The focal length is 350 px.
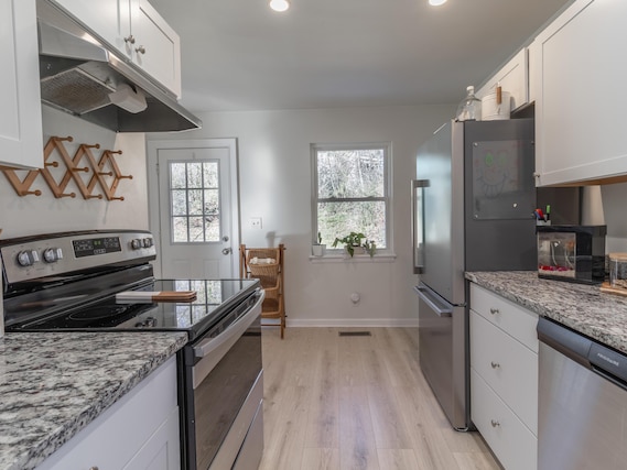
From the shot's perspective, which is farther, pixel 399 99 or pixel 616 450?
pixel 399 99

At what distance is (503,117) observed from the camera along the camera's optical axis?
5.94 feet

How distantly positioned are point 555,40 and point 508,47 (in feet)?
3.29

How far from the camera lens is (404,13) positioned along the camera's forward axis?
1.97 meters

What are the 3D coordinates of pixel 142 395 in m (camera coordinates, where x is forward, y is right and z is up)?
(0.72, -0.35, -0.33)

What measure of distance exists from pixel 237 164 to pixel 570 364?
3248mm

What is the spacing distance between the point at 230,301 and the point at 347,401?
1.33 meters

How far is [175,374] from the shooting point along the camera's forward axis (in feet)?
2.83

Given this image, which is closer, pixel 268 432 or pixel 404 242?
pixel 268 432

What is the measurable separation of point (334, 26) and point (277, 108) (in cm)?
155

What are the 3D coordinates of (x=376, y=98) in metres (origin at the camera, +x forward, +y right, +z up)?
(3.30, 0.59, 1.29)

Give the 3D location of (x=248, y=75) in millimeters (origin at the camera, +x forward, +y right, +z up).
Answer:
(2769, -511, 1257)

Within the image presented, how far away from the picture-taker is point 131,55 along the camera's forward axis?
1293 mm

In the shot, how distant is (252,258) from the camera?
344 centimetres

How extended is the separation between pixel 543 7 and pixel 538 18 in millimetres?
123

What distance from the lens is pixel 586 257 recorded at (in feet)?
4.72

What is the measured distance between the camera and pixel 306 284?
3.68 meters

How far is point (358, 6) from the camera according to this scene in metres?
1.89

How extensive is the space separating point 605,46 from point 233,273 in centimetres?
327

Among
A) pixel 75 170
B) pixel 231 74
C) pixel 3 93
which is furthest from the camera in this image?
pixel 231 74

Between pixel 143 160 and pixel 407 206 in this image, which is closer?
pixel 143 160

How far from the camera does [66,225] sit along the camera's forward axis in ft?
4.28

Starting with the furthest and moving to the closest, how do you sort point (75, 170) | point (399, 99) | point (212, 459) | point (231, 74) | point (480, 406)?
1. point (399, 99)
2. point (231, 74)
3. point (480, 406)
4. point (75, 170)
5. point (212, 459)
